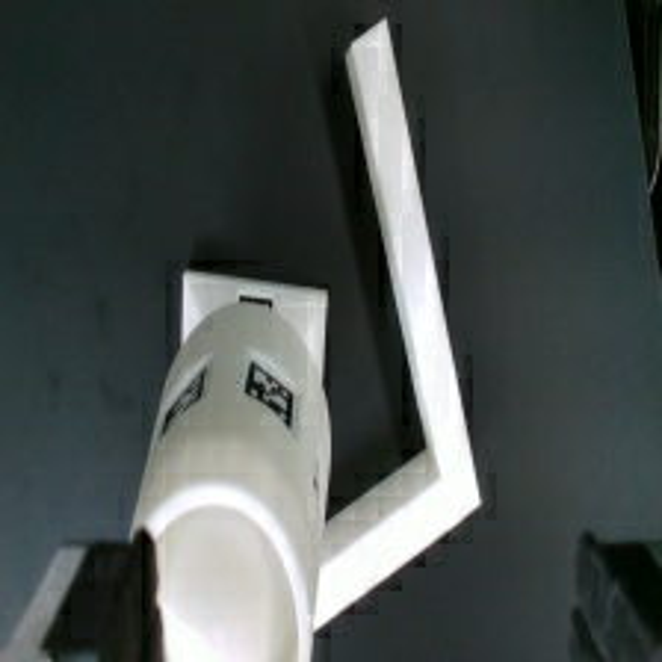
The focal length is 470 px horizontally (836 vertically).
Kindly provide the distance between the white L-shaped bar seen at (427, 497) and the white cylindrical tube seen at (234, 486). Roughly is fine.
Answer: About 17 centimeters
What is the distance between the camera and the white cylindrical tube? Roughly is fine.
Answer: About 14 centimeters
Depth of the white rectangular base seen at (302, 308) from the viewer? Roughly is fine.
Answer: About 28 centimeters
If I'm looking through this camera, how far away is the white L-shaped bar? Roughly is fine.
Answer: About 28 centimeters
